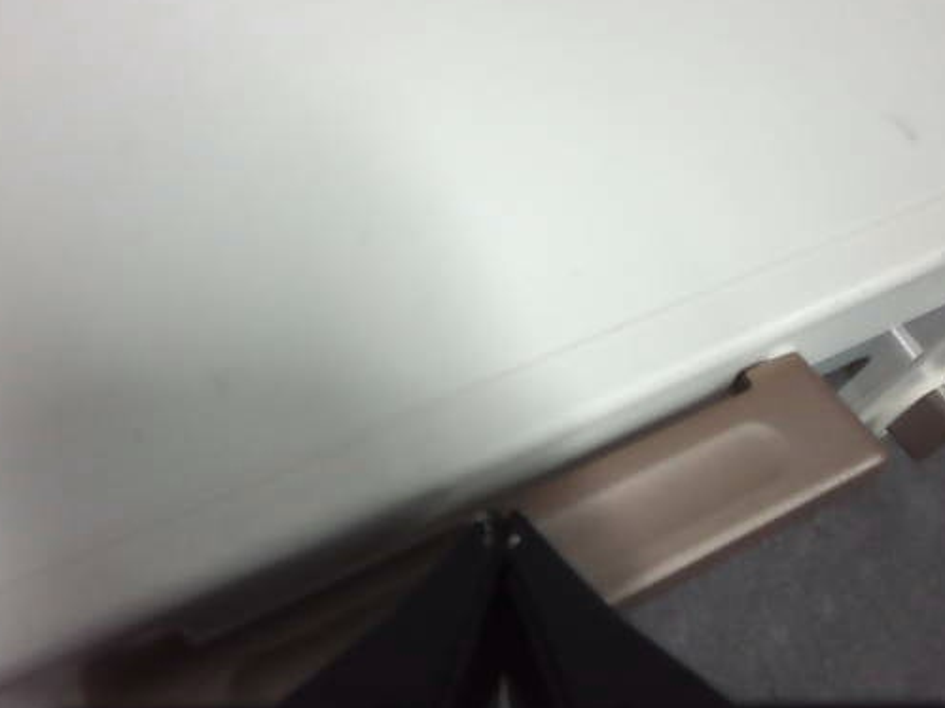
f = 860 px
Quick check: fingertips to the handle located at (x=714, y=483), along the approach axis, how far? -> ~30 mm
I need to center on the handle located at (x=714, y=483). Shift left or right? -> right
